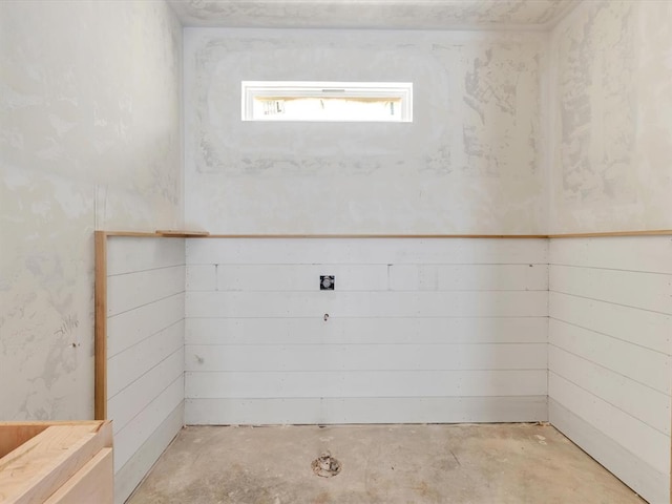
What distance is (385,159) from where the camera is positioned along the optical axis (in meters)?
2.29

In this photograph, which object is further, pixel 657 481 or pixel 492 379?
pixel 492 379

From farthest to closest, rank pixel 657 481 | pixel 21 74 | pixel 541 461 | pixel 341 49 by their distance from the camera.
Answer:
pixel 341 49 → pixel 541 461 → pixel 657 481 → pixel 21 74

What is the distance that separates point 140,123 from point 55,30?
0.57 metres

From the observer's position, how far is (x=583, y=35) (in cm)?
204

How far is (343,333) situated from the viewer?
2283 millimetres

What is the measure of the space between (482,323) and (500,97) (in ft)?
4.79

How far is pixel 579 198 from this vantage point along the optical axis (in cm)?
208

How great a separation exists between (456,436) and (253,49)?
2692mm

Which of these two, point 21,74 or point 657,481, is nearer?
point 21,74

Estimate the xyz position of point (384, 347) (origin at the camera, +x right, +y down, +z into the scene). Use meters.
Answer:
(0.31, 0.61, 2.29)

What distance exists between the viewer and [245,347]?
89.2 inches

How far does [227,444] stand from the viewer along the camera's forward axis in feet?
6.74

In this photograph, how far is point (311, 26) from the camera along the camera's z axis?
225 cm

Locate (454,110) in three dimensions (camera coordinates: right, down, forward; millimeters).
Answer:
(756, -904, 2293)

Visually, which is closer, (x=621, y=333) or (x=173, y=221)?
(x=621, y=333)

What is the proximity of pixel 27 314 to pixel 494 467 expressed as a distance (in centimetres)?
213

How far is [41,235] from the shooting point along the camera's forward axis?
3.78ft

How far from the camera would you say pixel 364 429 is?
2213mm

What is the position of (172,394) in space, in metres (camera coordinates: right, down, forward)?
(-0.95, 0.83, 2.09)

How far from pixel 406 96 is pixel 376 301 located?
1.35m

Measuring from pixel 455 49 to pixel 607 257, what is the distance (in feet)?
5.03

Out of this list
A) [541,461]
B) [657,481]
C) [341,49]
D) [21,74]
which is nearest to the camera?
[21,74]
